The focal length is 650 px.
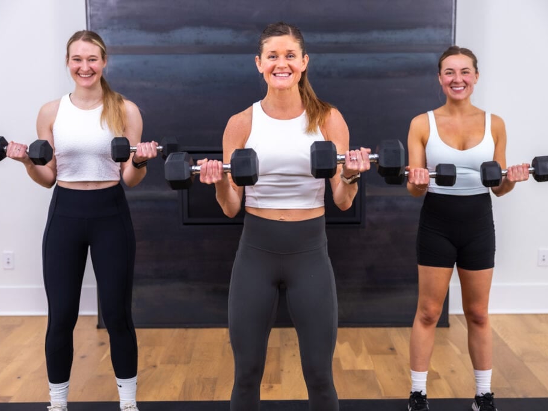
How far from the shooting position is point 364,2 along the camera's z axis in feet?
11.3

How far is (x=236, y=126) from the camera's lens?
198cm

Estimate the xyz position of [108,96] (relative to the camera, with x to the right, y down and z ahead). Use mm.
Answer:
(-618, -407, 2413)

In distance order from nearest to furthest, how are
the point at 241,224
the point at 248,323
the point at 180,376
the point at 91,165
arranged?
1. the point at 248,323
2. the point at 91,165
3. the point at 180,376
4. the point at 241,224

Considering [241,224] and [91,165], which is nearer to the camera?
[91,165]

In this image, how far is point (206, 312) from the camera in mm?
3645

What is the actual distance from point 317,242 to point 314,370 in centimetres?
38

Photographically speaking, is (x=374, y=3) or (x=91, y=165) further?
(x=374, y=3)

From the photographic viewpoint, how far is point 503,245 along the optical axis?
12.4 feet

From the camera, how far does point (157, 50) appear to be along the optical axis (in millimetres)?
3475

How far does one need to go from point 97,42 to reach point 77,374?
1.53 metres

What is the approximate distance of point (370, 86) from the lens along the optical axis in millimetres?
3505

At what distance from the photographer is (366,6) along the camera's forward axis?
3.45m

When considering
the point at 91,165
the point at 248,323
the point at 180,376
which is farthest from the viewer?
the point at 180,376

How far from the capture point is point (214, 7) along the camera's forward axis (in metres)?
3.44

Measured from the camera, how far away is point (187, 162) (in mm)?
1881

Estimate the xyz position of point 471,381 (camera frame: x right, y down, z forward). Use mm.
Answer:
(885, 785, 2895)

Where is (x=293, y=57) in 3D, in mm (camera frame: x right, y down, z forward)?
(59, -438, 1914)

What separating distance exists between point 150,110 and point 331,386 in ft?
6.84

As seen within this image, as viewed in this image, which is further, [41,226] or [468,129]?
[41,226]

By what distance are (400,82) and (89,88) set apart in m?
1.78

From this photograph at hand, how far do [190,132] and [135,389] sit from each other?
4.95ft

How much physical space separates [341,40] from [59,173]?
1759 mm
